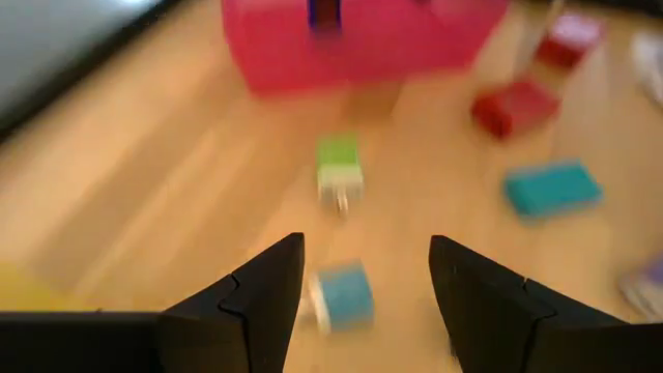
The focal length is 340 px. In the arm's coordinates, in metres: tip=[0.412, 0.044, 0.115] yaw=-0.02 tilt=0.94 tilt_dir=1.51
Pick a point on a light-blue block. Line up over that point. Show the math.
Light-blue block: at (342, 295)
Where the gripper would land: (344, 321)
Gap right in the image ≈ -0.001 m
Gap up in the image ≈ 0.012 m
Image right, in the arm's axes = (cos(yaw), sin(yaw)) = (cos(-0.02), sin(-0.02)) = (1.000, -0.020)
Image up, in the arm's axes = (-sin(yaw), cos(yaw)) = (0.020, 1.000)
Move = gap right × image right + gap up × image up = -0.001 × (1.000, -0.020) + 0.012 × (0.020, 1.000) = (-0.001, 0.012) m
New position = tip + move = (0.412, 0.044) + (-0.001, 0.012) = (0.411, 0.056) m
Length of the move = √((-0.001)² + 0.012²) = 0.012 m
Lined up to begin with (within 0.02 m)? 0.012 < 0.02, so yes
